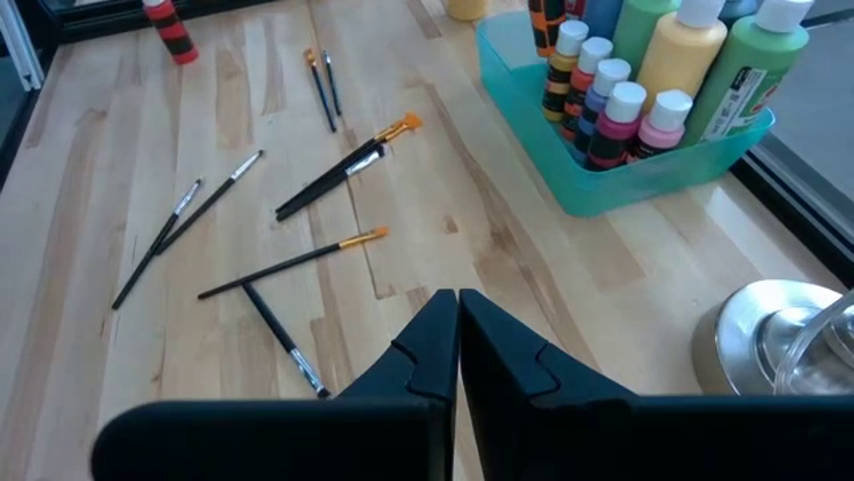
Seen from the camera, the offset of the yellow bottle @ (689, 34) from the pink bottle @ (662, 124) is 0.011 metres right, 0.063 metres up and 0.017 metres back.
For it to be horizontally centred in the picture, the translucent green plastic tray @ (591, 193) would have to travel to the left.
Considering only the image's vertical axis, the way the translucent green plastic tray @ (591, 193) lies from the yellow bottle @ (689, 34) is down.
